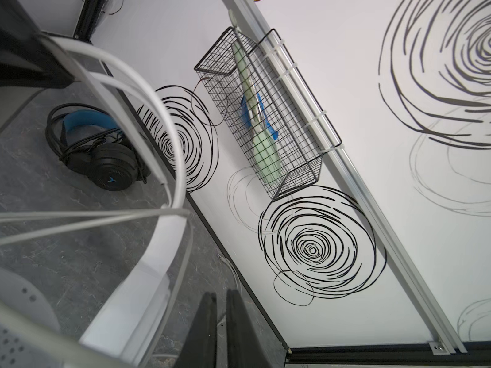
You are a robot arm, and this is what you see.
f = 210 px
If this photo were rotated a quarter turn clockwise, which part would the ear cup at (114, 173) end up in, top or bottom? top
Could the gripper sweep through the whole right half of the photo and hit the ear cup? no
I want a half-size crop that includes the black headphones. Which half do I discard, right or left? right
